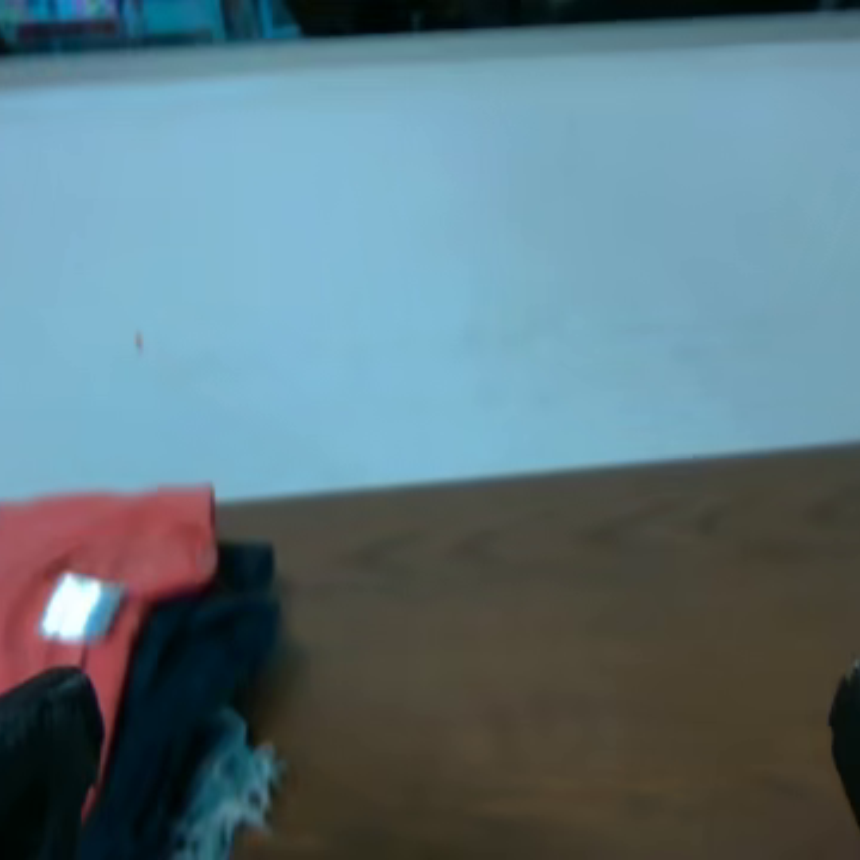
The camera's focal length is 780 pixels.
### How far must the fingertips go to be at the small white label?
35.8cm

